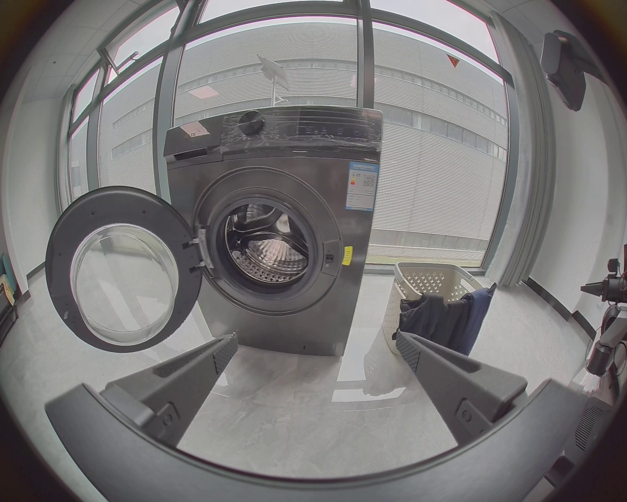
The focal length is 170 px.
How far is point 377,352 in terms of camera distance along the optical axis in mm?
654

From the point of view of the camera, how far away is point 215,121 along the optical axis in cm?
31.8

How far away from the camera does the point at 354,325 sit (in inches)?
31.99

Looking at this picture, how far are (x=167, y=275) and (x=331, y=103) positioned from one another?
1228 millimetres

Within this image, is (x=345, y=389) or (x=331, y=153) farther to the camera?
(x=345, y=389)

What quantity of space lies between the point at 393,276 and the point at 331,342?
34.23 inches

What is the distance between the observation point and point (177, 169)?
36.9cm

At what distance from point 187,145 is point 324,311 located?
2.039 ft

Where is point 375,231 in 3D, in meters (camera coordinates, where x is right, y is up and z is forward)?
(0.465, 0.144, 1.225)

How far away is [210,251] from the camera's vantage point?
0.47 m

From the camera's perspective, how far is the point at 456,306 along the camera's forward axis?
0.47 metres

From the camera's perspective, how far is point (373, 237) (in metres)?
1.24

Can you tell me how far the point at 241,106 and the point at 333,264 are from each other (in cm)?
123.5

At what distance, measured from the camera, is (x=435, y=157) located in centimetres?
96.8

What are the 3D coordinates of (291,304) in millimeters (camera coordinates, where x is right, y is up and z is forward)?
(-68, -173, 526)

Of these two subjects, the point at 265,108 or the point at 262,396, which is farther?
the point at 262,396

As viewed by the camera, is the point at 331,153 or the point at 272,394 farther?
the point at 272,394

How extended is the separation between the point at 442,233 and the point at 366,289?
83.0cm

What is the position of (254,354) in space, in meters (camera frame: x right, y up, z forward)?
(-0.247, -0.441, 0.628)

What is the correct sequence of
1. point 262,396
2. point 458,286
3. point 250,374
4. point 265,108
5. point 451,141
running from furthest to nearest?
1. point 451,141
2. point 458,286
3. point 250,374
4. point 262,396
5. point 265,108

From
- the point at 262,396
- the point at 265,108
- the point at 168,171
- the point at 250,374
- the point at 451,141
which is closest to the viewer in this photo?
the point at 265,108

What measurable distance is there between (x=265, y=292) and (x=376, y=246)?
3.248 feet

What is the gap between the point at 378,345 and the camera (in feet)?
2.25
